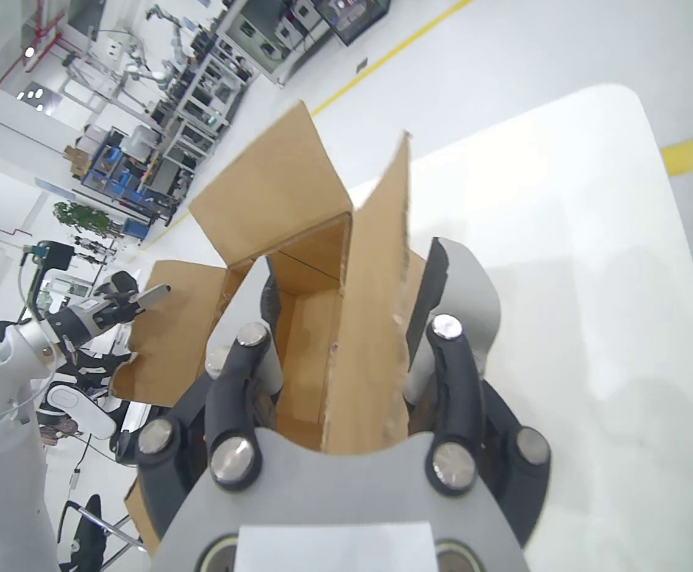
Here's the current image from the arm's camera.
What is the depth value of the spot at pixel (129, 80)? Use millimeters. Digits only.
4599
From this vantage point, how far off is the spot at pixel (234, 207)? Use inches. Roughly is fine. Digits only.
17
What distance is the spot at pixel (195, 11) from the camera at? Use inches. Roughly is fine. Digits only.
171
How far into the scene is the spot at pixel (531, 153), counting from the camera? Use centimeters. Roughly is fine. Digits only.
35
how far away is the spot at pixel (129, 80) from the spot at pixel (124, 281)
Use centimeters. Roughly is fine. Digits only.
642
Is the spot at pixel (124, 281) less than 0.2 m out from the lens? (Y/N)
N
